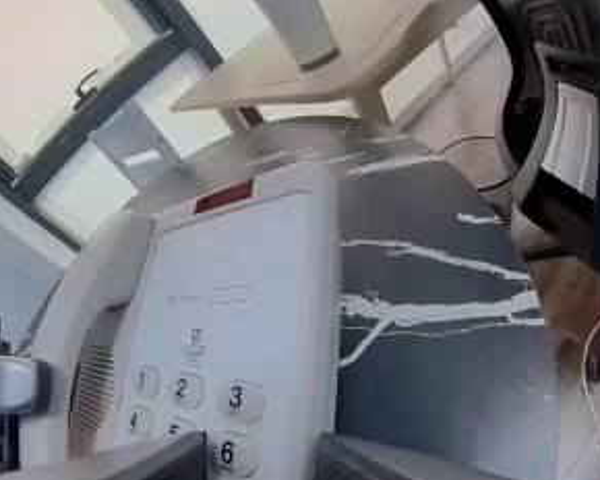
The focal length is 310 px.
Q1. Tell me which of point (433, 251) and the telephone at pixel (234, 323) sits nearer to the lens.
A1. The telephone at pixel (234, 323).

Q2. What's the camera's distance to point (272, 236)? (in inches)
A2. 5.1 inches.

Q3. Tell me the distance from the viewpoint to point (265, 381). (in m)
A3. 0.106 metres.

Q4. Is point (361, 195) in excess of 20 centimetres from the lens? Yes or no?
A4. Yes.

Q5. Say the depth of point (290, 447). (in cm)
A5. 9.4 centimetres.

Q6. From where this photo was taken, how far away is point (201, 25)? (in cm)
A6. 111.3 centimetres.

